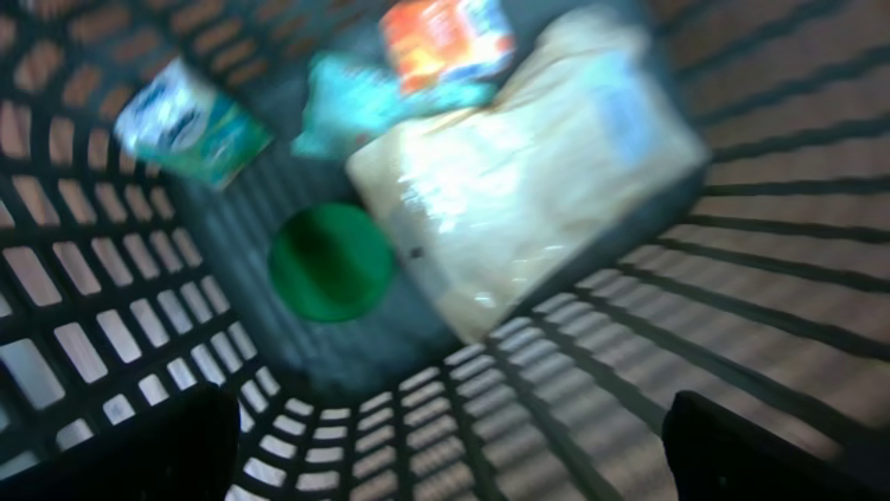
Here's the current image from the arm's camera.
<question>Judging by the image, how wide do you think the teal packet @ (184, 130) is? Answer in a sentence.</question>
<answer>For the teal packet @ (184, 130), the width is 7.1 cm.</answer>
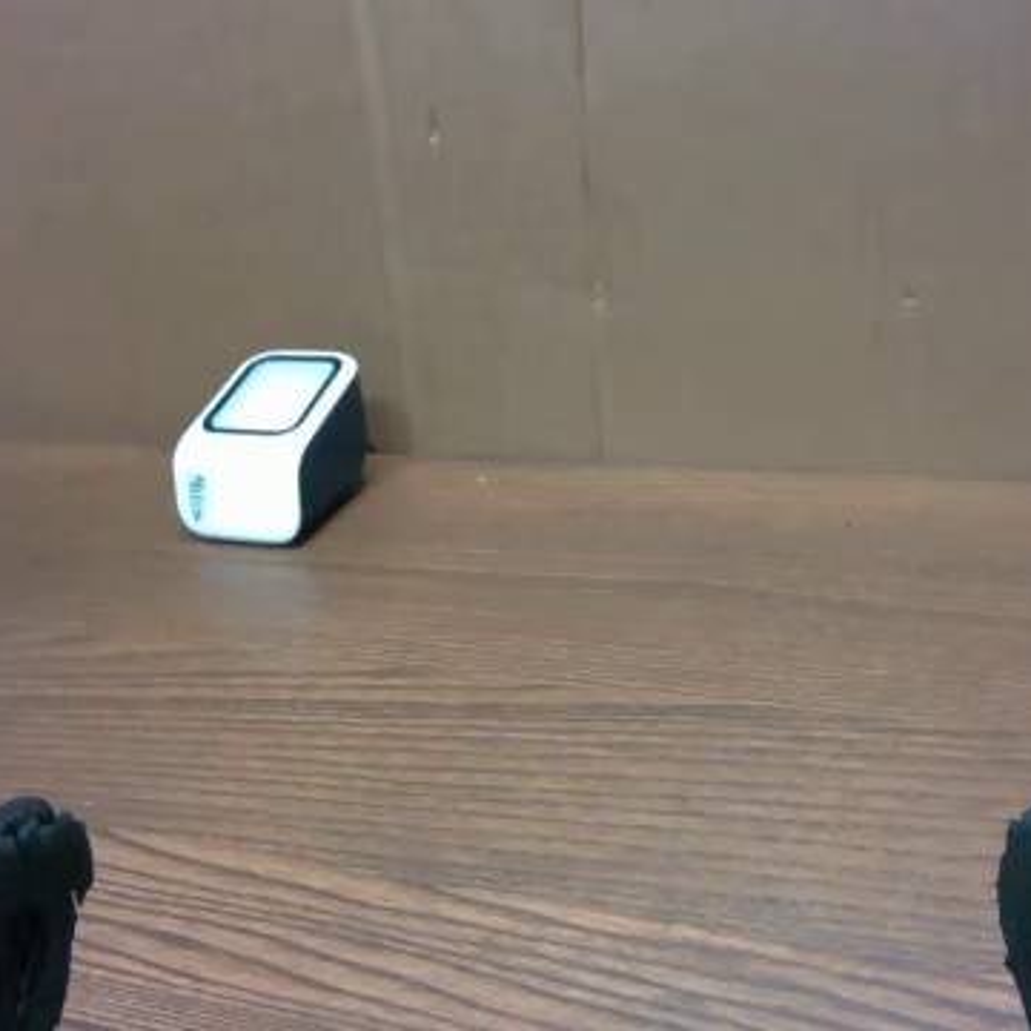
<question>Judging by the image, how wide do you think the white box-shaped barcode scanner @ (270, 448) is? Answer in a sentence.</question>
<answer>For the white box-shaped barcode scanner @ (270, 448), the width is 12.1 cm.</answer>
